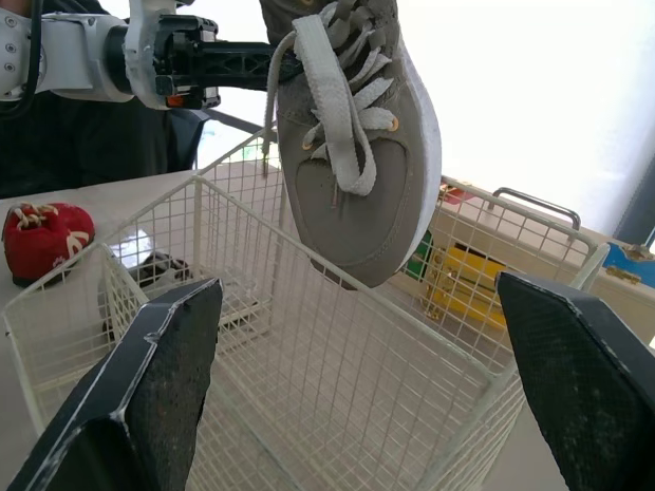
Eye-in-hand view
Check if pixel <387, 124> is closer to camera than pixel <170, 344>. no
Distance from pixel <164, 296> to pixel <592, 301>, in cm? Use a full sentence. The direct distance between pixel <592, 301> and pixel <164, 296> works out to 8.1cm.
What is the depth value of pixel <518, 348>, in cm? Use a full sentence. Relative to the camera, pixel <518, 348> sits at a depth of 9.2cm.
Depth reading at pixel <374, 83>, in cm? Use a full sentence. From where the picture was taken, pixel <374, 83> is about 18.8cm away.
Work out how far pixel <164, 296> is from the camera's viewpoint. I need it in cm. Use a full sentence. The range from the camera to pixel <164, 296> is 8.2cm.
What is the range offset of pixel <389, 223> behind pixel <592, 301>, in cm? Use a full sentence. Relative to pixel <592, 301>, pixel <389, 223> is further back by 12.4cm.
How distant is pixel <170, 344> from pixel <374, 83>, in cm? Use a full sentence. The direct distance between pixel <374, 83> and pixel <170, 344> works out to 15.6cm.
